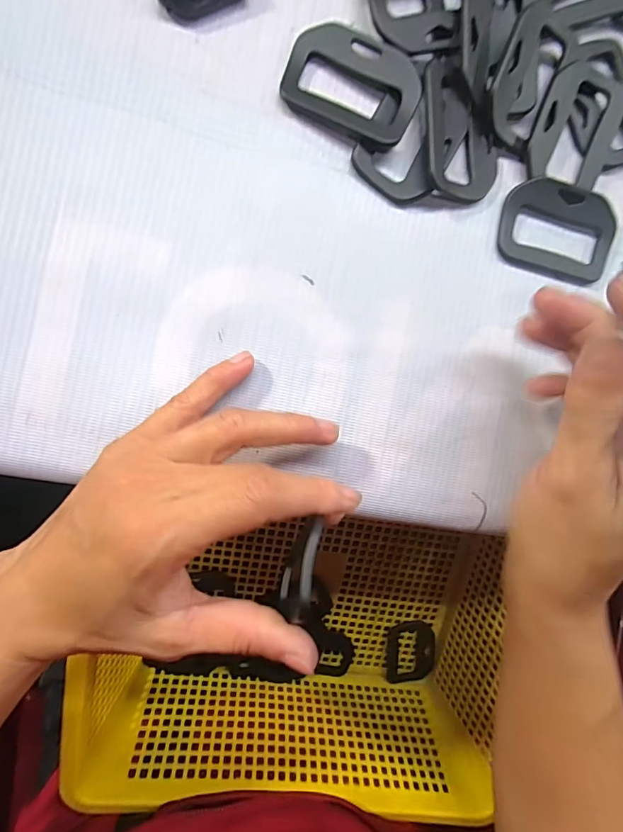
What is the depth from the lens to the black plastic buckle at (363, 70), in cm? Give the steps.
Edge pixels: (290, 53), (415, 113)
Real span across the view ~ 6.3 cm
Span in the image = sqrt((415 - 290)**2 + (113 - 53)**2) = 139 px
Focal length ~ 450 px
Depth = focal length * real span / span in the image = 450 * 6.3 / 139 = 20.4 cm
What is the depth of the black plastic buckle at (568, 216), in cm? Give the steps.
Edge pixels: (500, 212), (611, 247)
Real span across the view ~ 5.8 cm
Span in the image = sqrt((611 - 500)**2 + (247 - 212)**2) = 116 px
Depth = focal length * real span / span in the image = 450 * 5.8 / 116 = 22.5 cm
